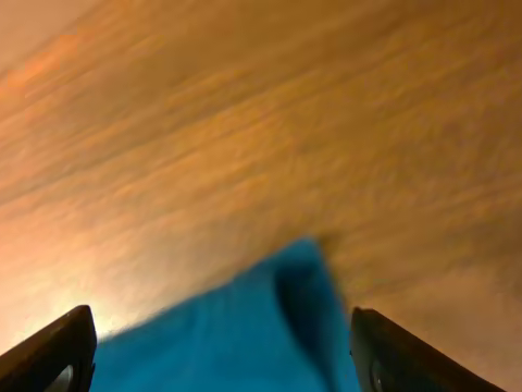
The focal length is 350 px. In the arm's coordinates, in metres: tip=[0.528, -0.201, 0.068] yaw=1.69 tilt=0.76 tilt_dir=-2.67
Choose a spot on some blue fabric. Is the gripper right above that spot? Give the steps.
Blue fabric: pixel (253, 338)
Spot straight below the gripper: (280, 311)
Error right in the picture ≈ -0.014 m
Error up in the picture ≈ -0.012 m
Picture right, in the arm's axes = (cos(yaw), sin(yaw)) = (cos(1.69), sin(1.69)) = (-0.119, 0.993)
Picture up, in the arm's axes = (-sin(yaw), cos(yaw)) = (-0.993, -0.119)
Move = error right * picture right + error up * picture up = -0.014 * (-0.119, 0.993) + (-0.012) * (-0.993, -0.119) = (0.014, -0.012) m
Goal = tip + move = (0.528, -0.201) + (0.014, -0.012) = (0.542, -0.213) m
Length of the move = sqrt(0.014^2 + (-0.012)^2) = 0.018 m
Lined up (within 0.02 m)? 0.018 < 0.02, so yes
